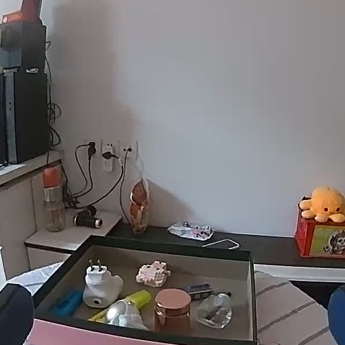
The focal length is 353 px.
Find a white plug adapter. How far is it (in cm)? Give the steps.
Location: (100, 285)
Endpoints: (85, 285), (122, 289)
Size in pixels = √((122 − 85)² + (289 − 285)²) = 37 px
True size ≈ 5.2 cm
Depth = focal length × true size / size in pixels = 353 × 5.2 / 37 = 49.6 cm
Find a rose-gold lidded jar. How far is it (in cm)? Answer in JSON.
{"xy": [173, 305], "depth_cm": 40.8}
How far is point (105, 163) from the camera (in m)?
1.556
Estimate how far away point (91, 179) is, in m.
1.583
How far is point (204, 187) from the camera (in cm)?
152.3
